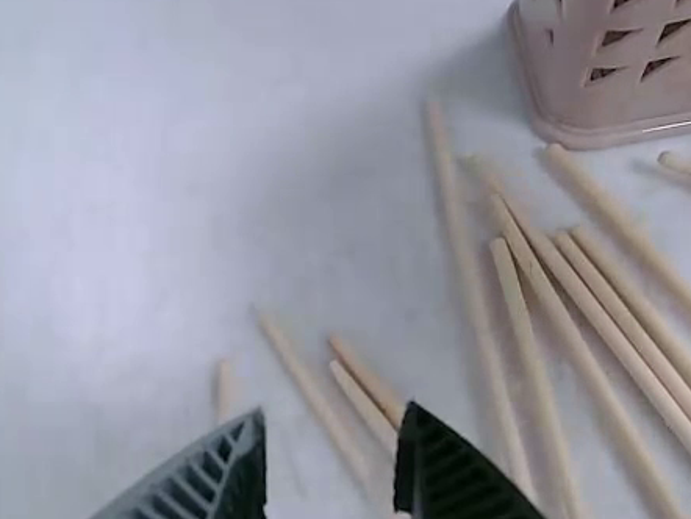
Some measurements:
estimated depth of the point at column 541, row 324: 8.1 inches
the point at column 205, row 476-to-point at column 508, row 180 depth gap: 4.5 inches
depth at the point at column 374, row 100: 9.3 inches
